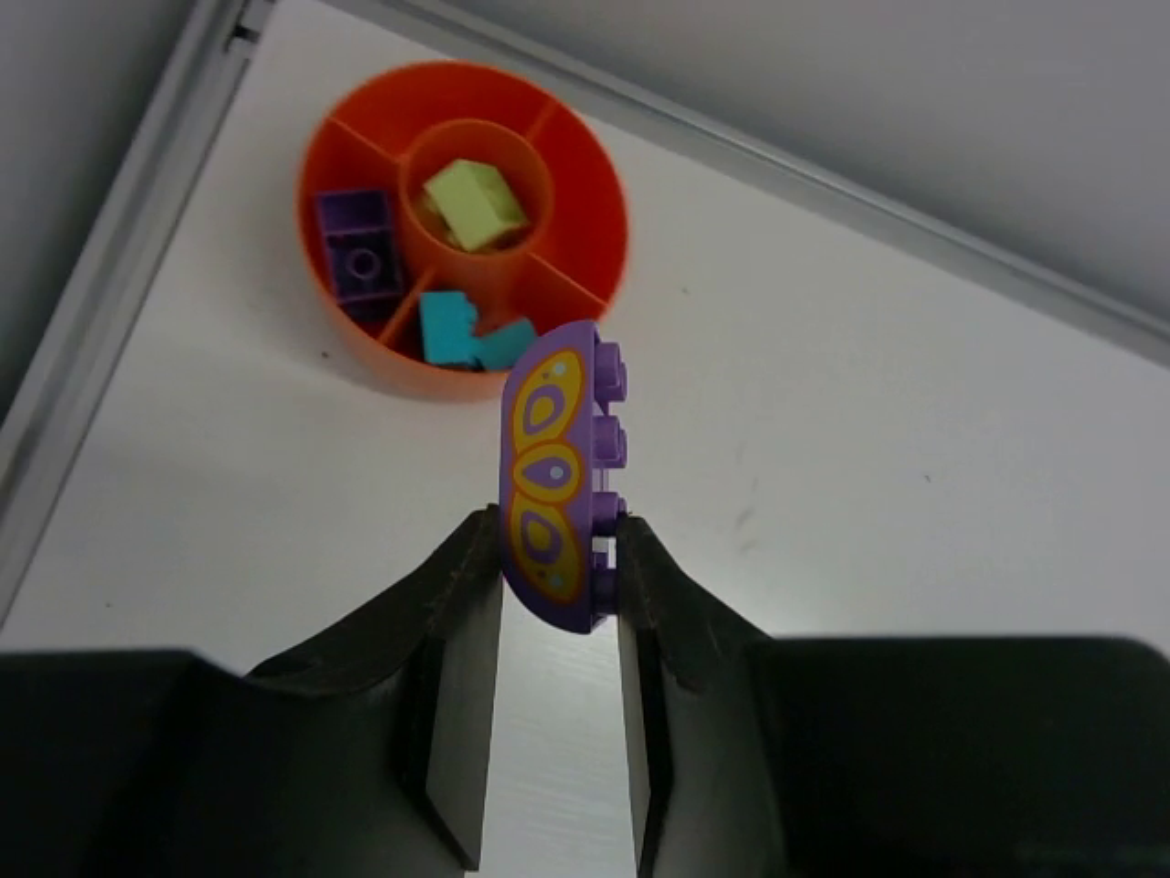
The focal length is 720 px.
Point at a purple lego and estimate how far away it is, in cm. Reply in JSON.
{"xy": [562, 438], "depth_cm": 13.8}
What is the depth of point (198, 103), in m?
0.406
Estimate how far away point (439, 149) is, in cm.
30.1
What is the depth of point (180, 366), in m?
0.363
